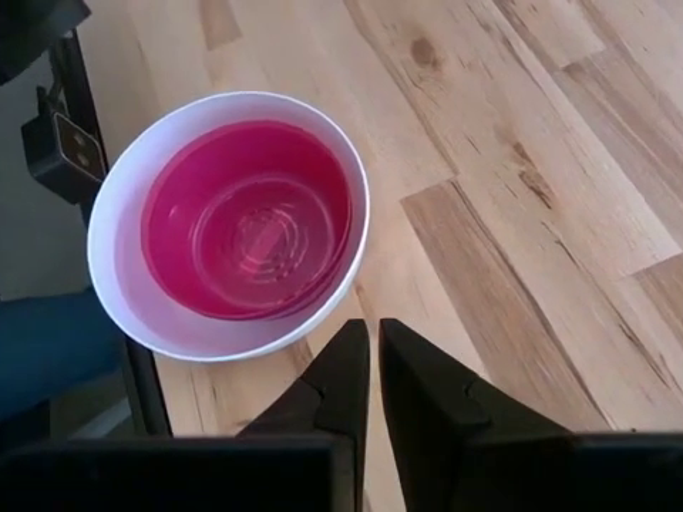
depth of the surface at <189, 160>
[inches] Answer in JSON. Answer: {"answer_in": 11.1}
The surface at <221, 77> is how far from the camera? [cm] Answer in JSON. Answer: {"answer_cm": 36.6}
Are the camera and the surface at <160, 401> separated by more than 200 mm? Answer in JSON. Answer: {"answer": true}
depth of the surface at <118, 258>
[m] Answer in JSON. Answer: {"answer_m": 0.259}
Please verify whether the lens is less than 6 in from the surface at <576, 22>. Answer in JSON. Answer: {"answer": false}
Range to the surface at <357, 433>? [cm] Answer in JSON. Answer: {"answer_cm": 6.2}
